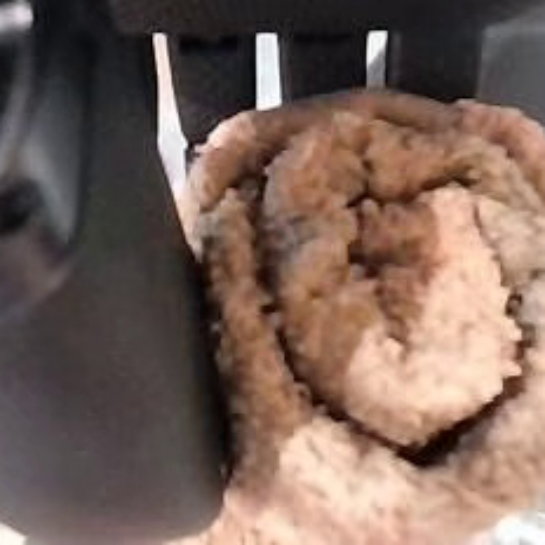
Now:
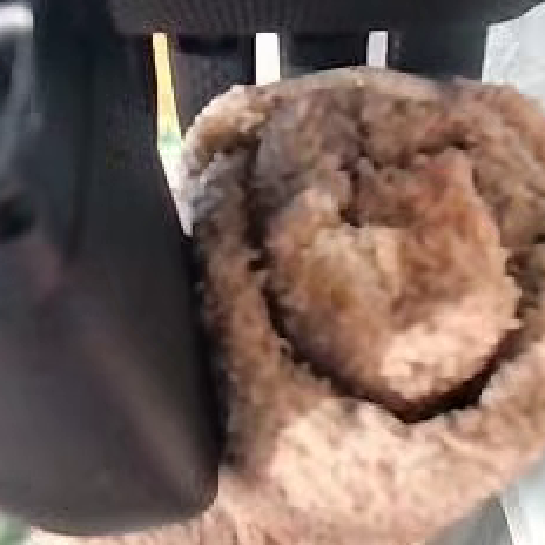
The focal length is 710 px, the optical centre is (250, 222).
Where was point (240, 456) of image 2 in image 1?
moved
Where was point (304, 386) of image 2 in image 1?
moved
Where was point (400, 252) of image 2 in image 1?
moved
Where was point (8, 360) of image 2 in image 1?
on the gripper
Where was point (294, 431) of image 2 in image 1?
moved
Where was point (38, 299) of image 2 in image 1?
on the gripper
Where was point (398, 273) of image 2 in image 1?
moved
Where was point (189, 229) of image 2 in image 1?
moved
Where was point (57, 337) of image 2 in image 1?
on the gripper
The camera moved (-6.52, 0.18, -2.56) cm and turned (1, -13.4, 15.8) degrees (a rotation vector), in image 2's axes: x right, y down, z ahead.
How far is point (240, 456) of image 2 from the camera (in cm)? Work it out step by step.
In image 1: it moved, so can't triangulate
Depth by eye ≈ 8.4 cm
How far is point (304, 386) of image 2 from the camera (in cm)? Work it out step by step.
In image 1: it moved, so can't triangulate
Depth by eye ≈ 8.2 cm
